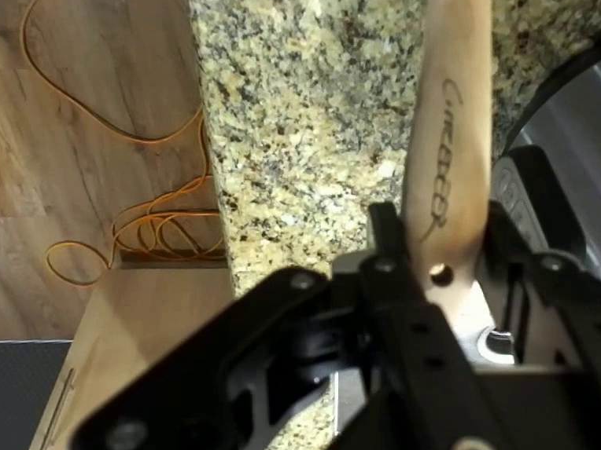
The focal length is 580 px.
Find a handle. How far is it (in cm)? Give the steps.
Position in the image: (445, 192)
Edges: (416, 108), (491, 114)
Apparent size = √((491 - 416)² + (114 - 108)²) = 75 px
Real size ≈ 2.0 cm
Depth = focal length × real size / apparent size = 580 × 2.0 / 75 = 15.5 cm
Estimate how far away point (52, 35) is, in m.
1.305
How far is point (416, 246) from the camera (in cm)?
15.5
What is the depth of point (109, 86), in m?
1.387
